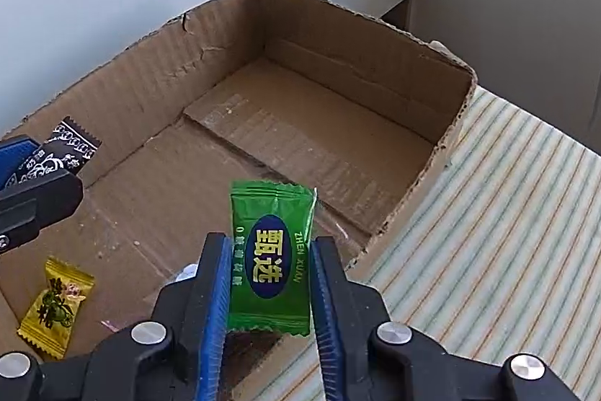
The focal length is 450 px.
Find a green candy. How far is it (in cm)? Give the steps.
Location: (271, 213)
Edges: (266, 329), (274, 182)
Size in pixels = sqrt((274 - 266)^2 + (329 - 182)^2) = 147 px
Physical size: about 4.3 cm
Distance = focal length * physical size / size in pixels = 450 * 4.3 / 147 = 13.2 cm
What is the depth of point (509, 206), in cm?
22.4
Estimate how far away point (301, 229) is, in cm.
12.4
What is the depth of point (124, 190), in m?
0.25
